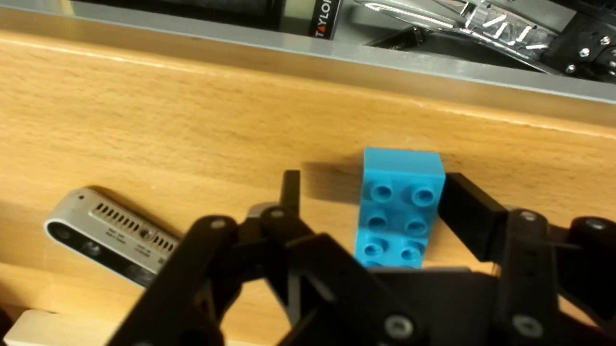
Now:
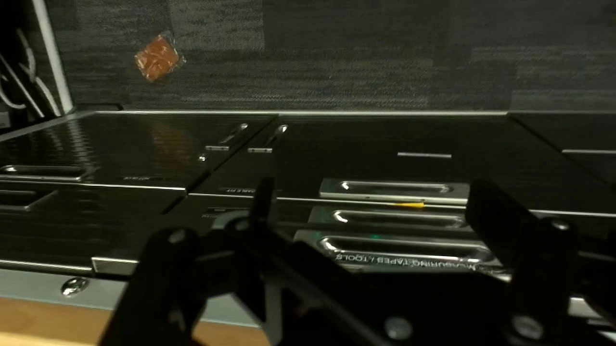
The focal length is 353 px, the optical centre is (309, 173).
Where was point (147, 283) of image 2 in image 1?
on the gripper
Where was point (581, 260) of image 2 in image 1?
on the gripper
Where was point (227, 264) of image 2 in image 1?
on the gripper
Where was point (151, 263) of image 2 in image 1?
on the gripper
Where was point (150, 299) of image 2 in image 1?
on the gripper
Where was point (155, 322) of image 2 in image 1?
on the gripper
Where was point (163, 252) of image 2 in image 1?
on the gripper
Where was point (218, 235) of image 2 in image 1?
on the gripper
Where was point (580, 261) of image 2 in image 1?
on the gripper
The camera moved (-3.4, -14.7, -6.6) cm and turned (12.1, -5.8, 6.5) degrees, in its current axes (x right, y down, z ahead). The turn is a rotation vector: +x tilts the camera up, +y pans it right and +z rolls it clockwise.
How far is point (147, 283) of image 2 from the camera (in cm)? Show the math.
In image 1: it moves with the camera, so can't triangulate
Depth by eye: about 8.7 cm
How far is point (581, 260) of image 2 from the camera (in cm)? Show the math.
In image 1: it moves with the camera, so can't triangulate
Depth by eye: about 11.2 cm
